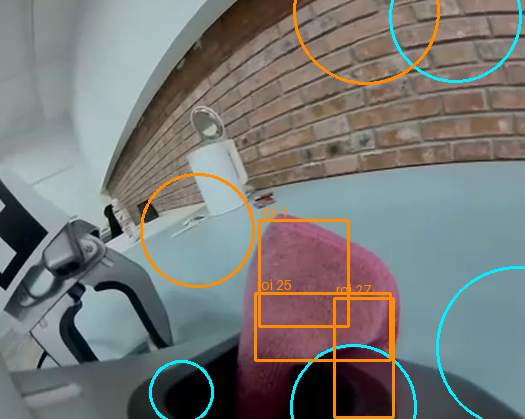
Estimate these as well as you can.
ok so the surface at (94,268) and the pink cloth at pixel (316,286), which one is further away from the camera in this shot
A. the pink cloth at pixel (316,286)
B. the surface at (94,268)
B
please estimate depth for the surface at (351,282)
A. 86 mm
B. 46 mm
A
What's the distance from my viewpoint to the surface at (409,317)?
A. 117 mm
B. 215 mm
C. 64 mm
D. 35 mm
A
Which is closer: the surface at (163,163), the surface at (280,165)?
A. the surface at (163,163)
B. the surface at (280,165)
B
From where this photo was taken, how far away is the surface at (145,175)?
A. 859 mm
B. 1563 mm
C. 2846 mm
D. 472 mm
B
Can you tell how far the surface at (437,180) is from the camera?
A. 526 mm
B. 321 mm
B
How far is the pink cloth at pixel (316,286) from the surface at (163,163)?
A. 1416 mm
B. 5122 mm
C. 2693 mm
A
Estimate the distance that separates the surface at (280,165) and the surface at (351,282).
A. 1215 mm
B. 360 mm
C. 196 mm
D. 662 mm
D
